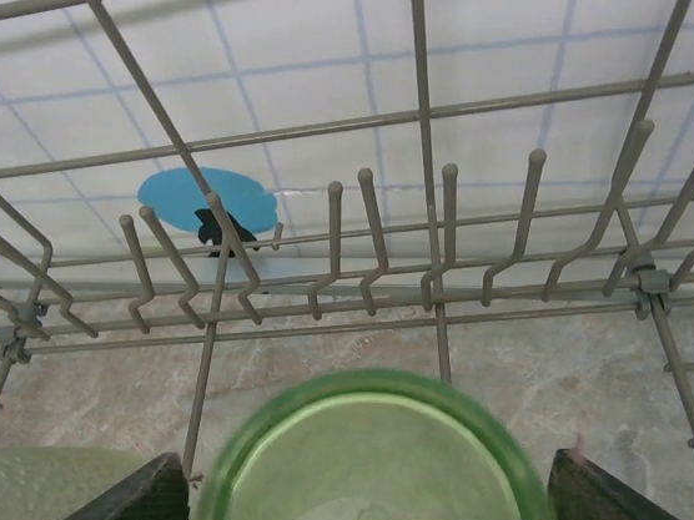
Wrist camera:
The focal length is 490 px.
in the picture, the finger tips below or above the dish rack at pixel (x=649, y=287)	Below
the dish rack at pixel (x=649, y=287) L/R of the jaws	Right
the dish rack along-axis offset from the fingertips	11 cm
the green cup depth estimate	10 cm
